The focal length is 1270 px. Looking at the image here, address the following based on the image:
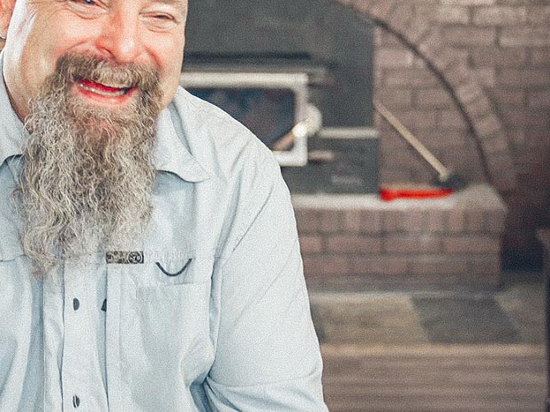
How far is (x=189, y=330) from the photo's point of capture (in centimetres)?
160

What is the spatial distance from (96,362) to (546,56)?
3.99 metres

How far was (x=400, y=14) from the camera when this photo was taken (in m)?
5.18

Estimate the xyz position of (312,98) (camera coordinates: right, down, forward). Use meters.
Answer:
(0.15, -0.43, 5.12)

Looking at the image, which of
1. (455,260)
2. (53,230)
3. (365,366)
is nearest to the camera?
(53,230)

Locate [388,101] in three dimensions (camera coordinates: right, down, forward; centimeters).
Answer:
(47, -44, 530)

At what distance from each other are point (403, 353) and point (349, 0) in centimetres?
162

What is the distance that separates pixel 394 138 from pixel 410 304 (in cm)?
87

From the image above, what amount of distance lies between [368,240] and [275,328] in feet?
11.2

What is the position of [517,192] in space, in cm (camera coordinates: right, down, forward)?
(101, -6, 534)

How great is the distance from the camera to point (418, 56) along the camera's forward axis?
5.25m

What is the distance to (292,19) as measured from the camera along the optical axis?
16.9 feet

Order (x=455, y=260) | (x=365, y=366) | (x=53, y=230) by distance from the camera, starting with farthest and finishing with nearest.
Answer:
(x=455, y=260) > (x=365, y=366) > (x=53, y=230)

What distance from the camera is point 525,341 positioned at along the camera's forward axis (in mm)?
4333

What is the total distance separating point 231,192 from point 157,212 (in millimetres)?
101

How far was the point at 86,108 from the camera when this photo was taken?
159 cm

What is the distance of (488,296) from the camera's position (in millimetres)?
4920

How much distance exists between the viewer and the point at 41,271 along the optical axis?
5.15 feet

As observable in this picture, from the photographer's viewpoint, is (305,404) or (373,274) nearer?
(305,404)

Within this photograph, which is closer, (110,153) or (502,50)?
(110,153)

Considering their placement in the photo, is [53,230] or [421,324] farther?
[421,324]

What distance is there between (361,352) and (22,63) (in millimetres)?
2737

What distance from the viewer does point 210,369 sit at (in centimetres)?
165
